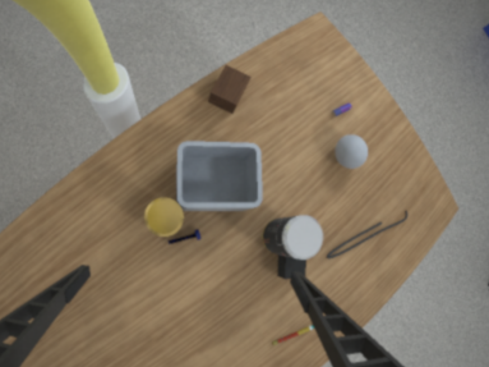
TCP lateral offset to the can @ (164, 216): 5.2 centimeters to the left
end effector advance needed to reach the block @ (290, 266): 34.3 centimeters
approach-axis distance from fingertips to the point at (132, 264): 35.2 centimeters
